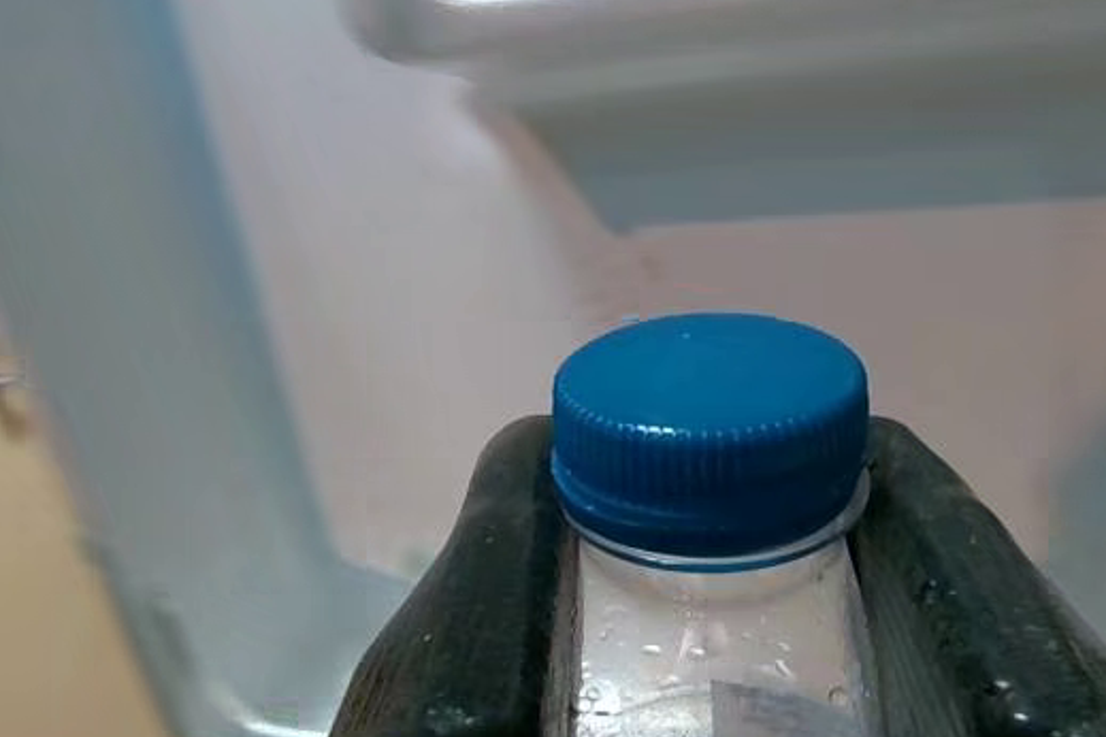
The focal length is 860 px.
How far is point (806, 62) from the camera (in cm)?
18.0
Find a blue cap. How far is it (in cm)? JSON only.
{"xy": [708, 429], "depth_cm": 6.8}
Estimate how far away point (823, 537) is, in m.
0.076
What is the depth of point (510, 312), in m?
0.255
